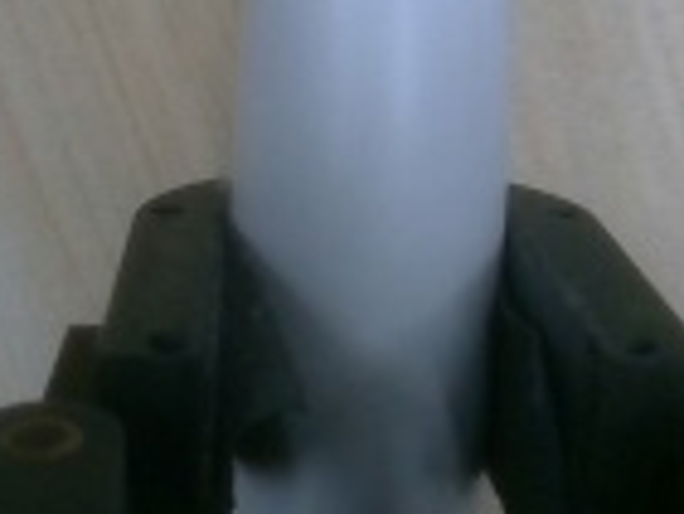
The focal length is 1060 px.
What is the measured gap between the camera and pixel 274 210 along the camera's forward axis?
0.291 feet

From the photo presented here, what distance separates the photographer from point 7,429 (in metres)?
0.07

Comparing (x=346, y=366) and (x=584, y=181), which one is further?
(x=584, y=181)

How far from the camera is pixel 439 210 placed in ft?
0.29

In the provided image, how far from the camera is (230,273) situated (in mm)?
93

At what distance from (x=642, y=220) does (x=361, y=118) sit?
6.4 centimetres

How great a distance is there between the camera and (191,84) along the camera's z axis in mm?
130

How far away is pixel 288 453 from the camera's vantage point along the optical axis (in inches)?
3.65

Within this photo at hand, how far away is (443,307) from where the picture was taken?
90 mm

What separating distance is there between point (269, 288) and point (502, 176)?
22 mm

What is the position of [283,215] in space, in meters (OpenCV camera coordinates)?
(-0.005, -0.004, 0.088)

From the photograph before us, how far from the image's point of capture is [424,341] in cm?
9.0

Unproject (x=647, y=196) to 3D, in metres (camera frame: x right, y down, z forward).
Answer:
(0.038, -0.008, 0.136)

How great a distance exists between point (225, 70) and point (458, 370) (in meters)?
0.06

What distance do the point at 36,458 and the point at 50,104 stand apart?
0.231 ft

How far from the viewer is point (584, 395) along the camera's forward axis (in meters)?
0.08

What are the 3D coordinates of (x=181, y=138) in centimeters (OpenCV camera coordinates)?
(-2.0, -1.5, 13.1)

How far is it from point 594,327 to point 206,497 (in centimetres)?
3.1
